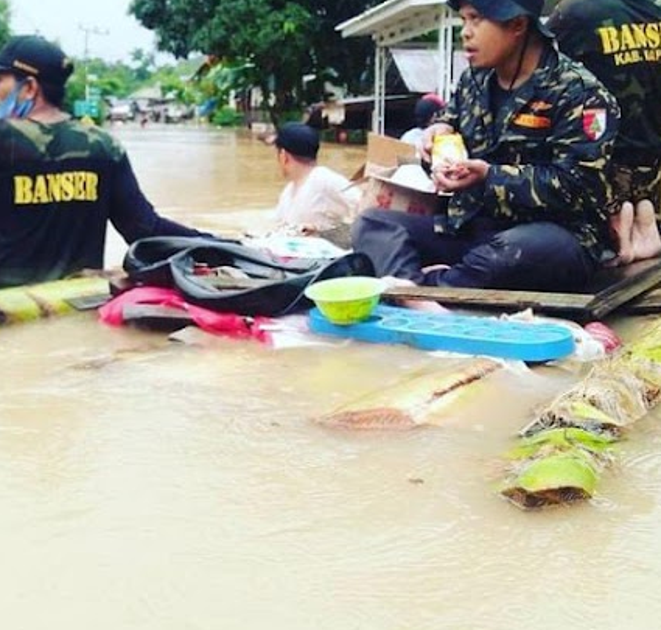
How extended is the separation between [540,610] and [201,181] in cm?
1135

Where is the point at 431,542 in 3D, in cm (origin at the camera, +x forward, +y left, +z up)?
(189, -18, -40)

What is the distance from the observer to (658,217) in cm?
522

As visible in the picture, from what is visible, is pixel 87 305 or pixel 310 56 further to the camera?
pixel 310 56

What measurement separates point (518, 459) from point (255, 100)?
42.6 metres

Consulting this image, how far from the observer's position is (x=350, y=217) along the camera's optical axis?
5.56 m

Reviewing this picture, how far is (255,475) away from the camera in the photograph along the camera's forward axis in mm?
2207

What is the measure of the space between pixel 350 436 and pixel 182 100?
2390 inches

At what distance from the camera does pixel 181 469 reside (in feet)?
7.38

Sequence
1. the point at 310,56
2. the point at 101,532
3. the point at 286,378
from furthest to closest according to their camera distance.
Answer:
the point at 310,56 > the point at 286,378 > the point at 101,532

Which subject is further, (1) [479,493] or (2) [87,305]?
(2) [87,305]

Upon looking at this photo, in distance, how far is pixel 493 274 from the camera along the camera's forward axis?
3735 mm

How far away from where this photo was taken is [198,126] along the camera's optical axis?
50.3 meters

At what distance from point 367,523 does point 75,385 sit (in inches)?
49.6

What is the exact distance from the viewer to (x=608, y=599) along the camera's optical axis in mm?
1689

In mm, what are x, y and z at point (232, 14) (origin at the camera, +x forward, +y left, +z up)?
(22337, 2094, 6426)

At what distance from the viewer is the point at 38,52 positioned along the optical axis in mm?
3788

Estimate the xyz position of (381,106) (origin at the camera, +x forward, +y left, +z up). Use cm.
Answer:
(1964, -96, 388)

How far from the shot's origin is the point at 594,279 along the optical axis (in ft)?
13.2

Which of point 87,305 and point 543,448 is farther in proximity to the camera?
point 87,305

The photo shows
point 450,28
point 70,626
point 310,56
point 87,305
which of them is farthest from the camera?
point 310,56

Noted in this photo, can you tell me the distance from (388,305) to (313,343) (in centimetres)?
38

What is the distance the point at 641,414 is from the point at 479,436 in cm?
42
